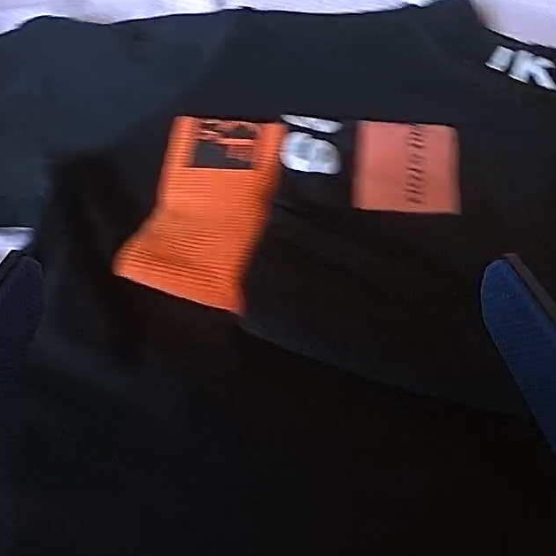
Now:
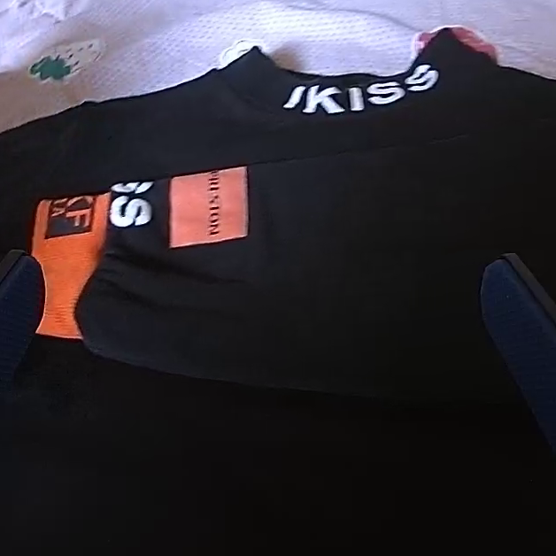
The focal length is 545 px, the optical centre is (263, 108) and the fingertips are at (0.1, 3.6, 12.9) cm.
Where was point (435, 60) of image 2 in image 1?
out of view
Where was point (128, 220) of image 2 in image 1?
[310, 164]
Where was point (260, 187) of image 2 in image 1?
[470, 156]
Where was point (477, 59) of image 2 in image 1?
out of view
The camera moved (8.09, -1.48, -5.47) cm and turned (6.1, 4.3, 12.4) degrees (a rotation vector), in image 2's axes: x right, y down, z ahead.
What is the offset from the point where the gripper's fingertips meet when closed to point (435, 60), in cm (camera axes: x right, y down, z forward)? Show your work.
Same point in image 1: out of view, so can't triangulate
Estimated depth ≈ 32.3 cm
Right of the camera ≈ 10.6 cm
Down from the camera ≈ -3.0 cm
From the fingertips = (right, down, depth) - fingertips = (10.6, -3.0, 32.3) - (0.1, 3.6, 12.9) = (10.5, -6.6, 19.4) cm
Between the fingers? no
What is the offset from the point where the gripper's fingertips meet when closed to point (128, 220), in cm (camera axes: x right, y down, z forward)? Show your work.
Same point in image 1: (310, 164)
Lens distortion: small
Without the rotation = (310, 164) rotated by (-6.1, -4.3, -12.4) degrees = (287, 216)
Disparity in x = 287 - 128 = 159 px
Pixels from centre = 287 - 263 = 24 px
Depth = (focal length × move right - pixels from centre × move ahead) / disparity = (545 × 8.09 - 24 × (-5.47)) / 159 = (4409.05 - (-131.28)) / 159 = 4540.33 / 159 = 28.6 cm
Right of the camera ≈ -7.3 cm
Down from the camera ≈ 6.1 cm
From the fingertips = (right, down, depth) - fingertips = (-7.3, 6.1, 28.6) - (0.1, 3.6, 12.9) = (-7.4, 2.5, 15.7) cm
Between the fingers? no
